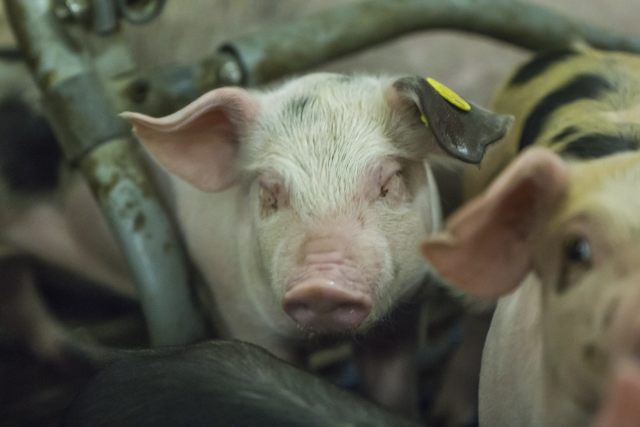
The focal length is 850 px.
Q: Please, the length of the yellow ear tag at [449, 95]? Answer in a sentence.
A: I'd put the yellow ear tag at [449, 95] at 2.9 centimeters.
